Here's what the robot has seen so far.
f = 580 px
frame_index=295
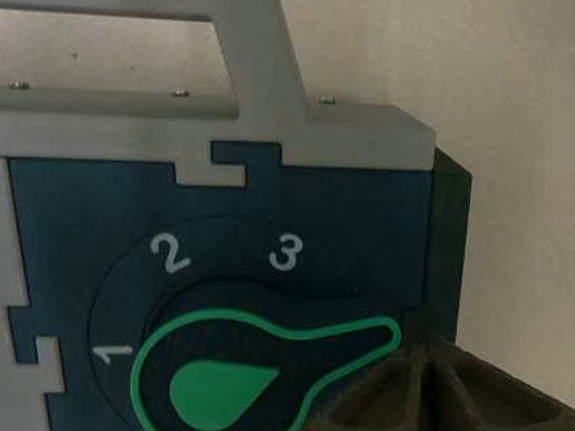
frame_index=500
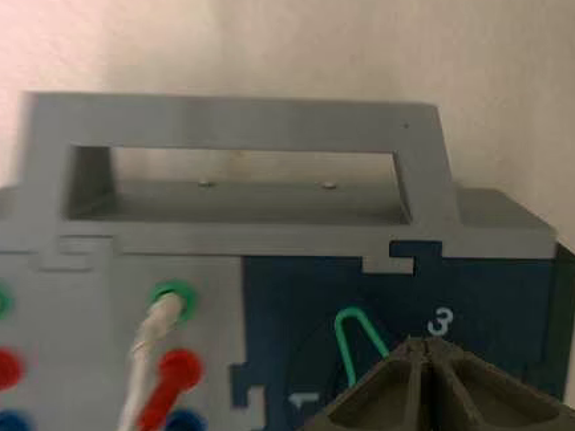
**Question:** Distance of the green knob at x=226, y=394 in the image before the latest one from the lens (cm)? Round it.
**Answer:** about 14 cm

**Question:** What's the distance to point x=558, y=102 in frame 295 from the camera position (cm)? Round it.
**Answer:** about 22 cm

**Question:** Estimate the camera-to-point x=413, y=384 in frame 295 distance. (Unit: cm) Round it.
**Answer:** about 10 cm

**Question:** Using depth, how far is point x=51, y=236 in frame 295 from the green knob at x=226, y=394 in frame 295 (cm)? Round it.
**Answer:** about 6 cm

